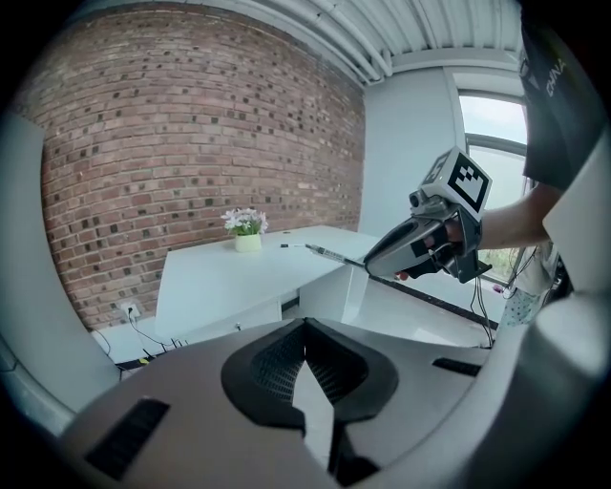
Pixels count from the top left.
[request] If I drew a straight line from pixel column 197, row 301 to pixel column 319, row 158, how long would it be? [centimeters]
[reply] 134.1 centimeters
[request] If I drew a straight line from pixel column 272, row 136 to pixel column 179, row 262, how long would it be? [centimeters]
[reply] 96.1 centimeters
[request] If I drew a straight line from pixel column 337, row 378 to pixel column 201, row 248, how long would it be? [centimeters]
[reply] 84.7 centimeters
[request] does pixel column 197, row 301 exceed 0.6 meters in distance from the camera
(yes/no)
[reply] No
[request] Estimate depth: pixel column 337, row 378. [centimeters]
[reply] 6.8 centimeters
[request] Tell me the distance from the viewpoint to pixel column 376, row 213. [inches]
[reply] 68.3 inches
